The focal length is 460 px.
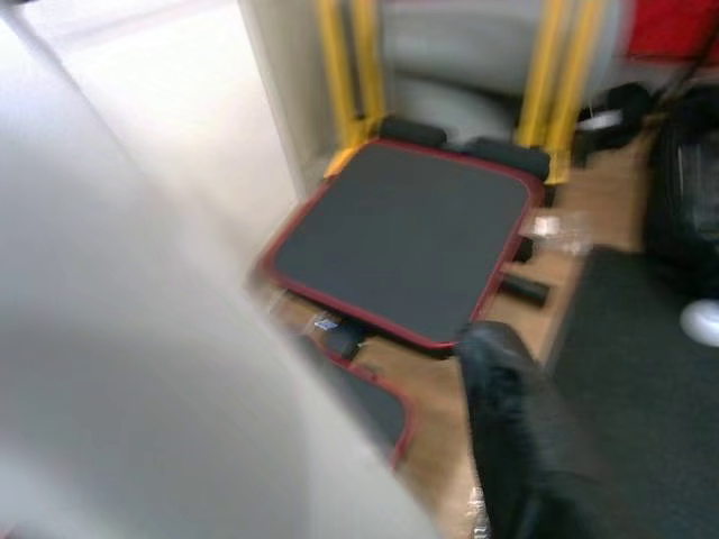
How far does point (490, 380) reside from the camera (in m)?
0.084

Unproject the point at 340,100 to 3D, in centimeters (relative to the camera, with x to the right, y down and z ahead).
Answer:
(-6.3, -45.4, 123.8)

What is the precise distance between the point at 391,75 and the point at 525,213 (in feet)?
2.400

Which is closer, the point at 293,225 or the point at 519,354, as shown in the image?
the point at 519,354

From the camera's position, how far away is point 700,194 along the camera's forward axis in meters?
0.870

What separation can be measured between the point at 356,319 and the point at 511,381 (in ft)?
1.613

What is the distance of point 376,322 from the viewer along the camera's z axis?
1.806 feet

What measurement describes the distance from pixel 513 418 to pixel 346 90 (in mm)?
1254

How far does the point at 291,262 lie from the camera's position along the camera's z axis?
63.9cm

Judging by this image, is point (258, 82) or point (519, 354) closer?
point (519, 354)

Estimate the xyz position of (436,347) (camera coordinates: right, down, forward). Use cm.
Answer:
(8.1, 8.9, 51.6)

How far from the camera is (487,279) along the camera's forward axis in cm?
55.5

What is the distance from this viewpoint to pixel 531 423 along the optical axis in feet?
0.242

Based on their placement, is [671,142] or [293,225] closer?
[293,225]

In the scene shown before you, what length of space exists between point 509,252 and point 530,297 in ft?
1.661

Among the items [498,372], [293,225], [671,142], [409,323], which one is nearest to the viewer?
[498,372]

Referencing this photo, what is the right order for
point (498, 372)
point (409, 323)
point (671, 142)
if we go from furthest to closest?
point (671, 142) > point (409, 323) > point (498, 372)

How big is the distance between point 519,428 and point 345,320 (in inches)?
20.51

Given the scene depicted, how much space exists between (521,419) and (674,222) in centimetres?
103.2

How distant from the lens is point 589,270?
1.057 m

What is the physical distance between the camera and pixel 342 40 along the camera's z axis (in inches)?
45.05

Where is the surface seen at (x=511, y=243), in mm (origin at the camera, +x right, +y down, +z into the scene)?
(187, -32, 583)

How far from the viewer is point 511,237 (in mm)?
586
